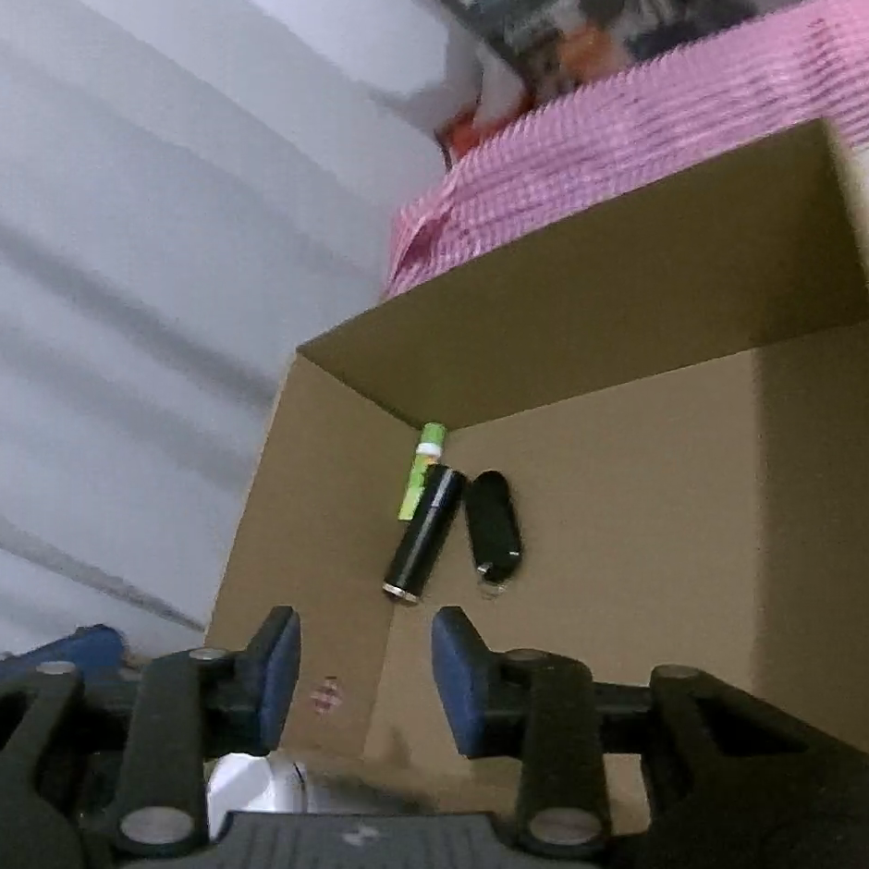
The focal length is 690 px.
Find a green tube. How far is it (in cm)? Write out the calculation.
Location: (419, 470)
Opposite edges: (408, 520), (437, 423)
Apparent span = sqrt((437 - 408)^2 + (520 - 423)^2) = 101 px
True span ≈ 6.8 cm
Depth = focal length * true span / apparent span = 690 * 6.8 / 101 = 46.5 cm
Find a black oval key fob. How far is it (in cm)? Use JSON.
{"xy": [493, 523], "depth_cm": 38.5}
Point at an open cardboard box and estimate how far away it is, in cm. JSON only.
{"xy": [582, 294], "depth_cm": 32.3}
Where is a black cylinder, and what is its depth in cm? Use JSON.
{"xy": [427, 535], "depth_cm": 41.8}
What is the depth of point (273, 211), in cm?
146.2
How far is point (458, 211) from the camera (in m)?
0.551
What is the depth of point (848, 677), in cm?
21.5
